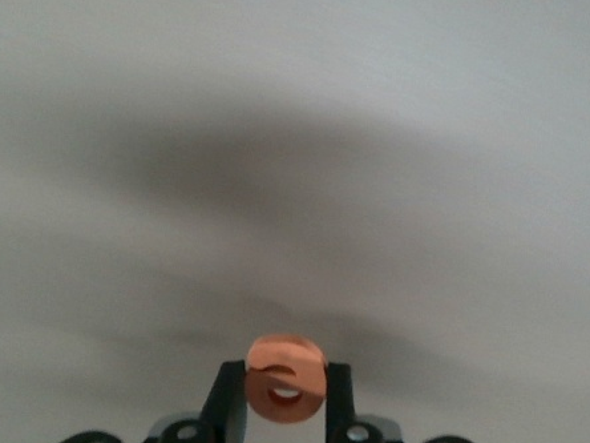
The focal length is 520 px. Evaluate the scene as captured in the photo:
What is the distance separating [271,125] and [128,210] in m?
0.06

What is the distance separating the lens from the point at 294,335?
0.16 metres

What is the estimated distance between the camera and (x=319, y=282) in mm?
194

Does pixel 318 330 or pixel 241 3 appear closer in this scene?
pixel 241 3

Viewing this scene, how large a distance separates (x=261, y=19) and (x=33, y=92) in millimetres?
85

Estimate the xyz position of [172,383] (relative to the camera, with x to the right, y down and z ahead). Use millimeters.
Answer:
(-48, 64, 206)

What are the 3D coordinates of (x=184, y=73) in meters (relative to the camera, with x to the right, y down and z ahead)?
(-0.039, -0.052, 0.181)

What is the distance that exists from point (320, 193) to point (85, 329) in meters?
0.10

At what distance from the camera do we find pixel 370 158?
0.602 feet

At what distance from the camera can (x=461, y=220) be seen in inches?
7.33

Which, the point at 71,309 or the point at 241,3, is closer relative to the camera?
the point at 241,3

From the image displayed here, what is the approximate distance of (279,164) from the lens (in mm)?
186

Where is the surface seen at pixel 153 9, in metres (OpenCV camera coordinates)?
(-0.048, -0.073, 0.177)

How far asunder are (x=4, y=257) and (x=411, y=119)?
15.9 centimetres

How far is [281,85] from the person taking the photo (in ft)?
0.59

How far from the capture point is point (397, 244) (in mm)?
190

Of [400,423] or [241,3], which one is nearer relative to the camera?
[241,3]

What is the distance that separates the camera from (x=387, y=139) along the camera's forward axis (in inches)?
7.15

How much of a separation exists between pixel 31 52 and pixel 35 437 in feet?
0.49

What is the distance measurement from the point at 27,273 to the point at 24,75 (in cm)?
7.3

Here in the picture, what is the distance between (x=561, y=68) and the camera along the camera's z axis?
0.17 meters
